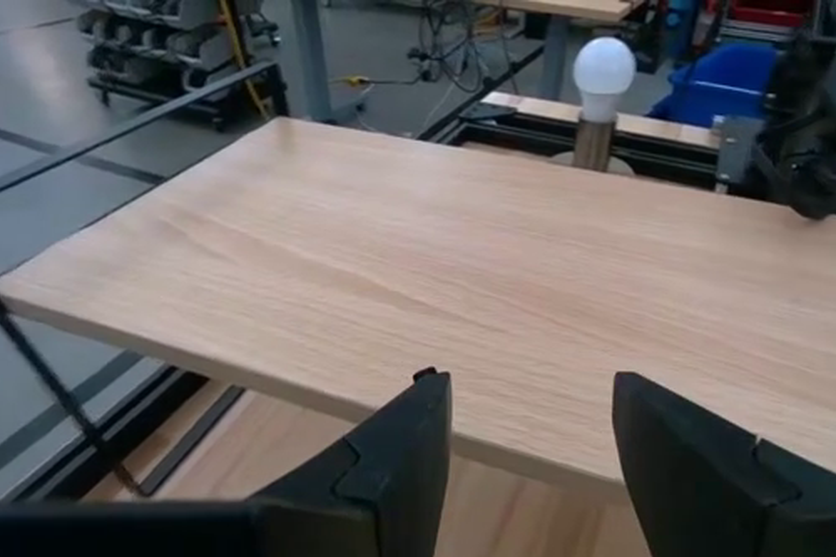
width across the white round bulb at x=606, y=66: 6 cm
